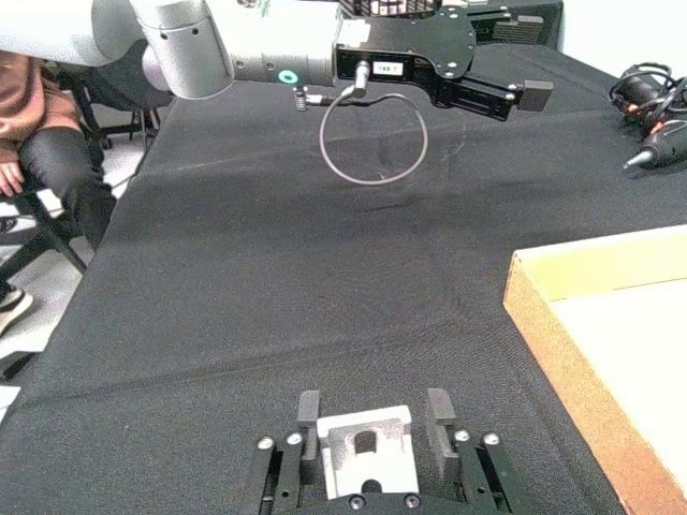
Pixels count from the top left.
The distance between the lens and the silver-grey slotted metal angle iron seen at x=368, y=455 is 0.175 meters.
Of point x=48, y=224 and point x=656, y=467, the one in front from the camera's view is point x=656, y=467.
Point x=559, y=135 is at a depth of 0.432 meters.
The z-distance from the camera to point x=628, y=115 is 0.412 meters.
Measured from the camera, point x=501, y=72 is 0.600 meters away.
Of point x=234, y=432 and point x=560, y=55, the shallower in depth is point x=234, y=432.
